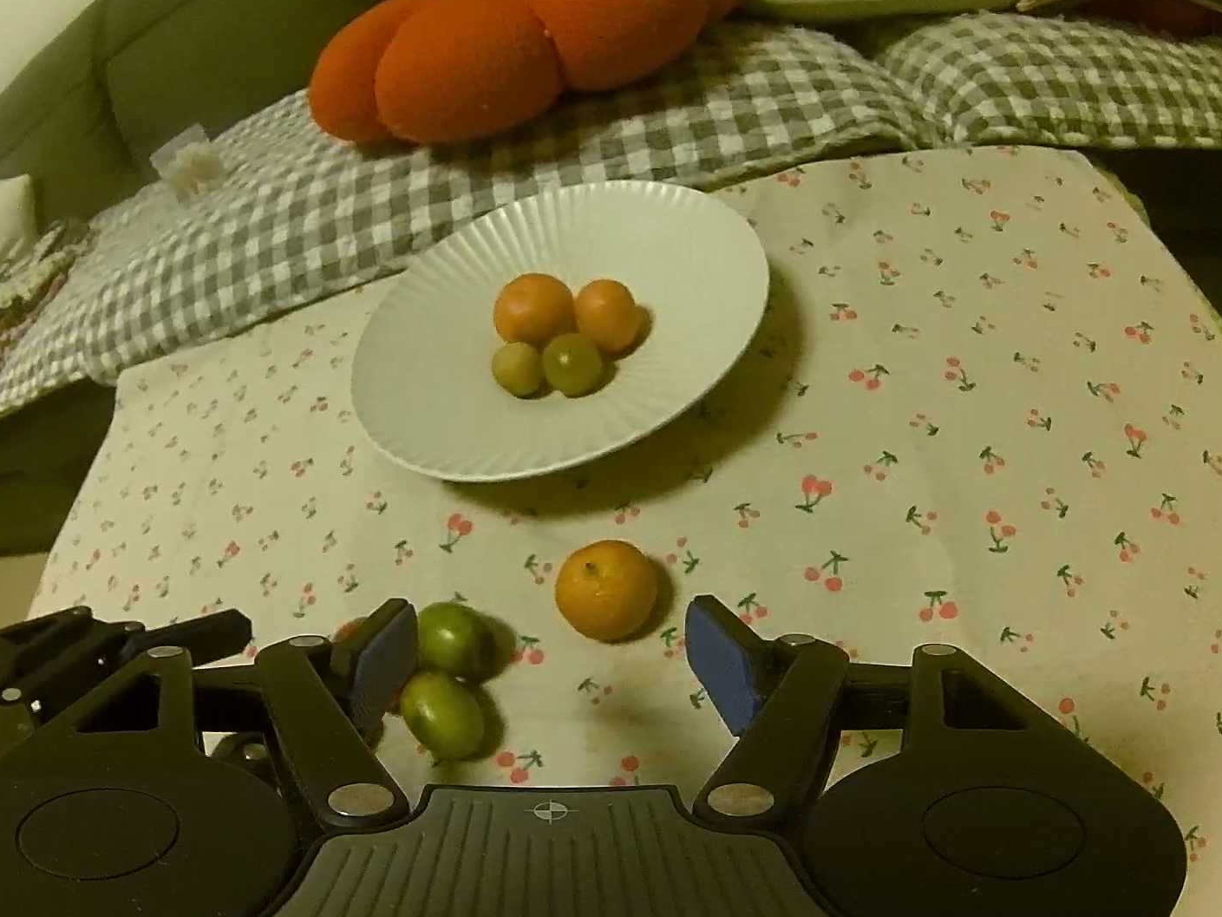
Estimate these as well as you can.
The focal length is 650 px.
### The orange at <606, 581> or the white plate at <428, 401>, which one's closer?
The orange is nearer.

### Between the white plate at <428, 401> and the orange at <606, 581>, what's the distance?
roughly 14 centimetres

### Do you know how wide the orange at <606, 581> is?
Around 4 centimetres across.

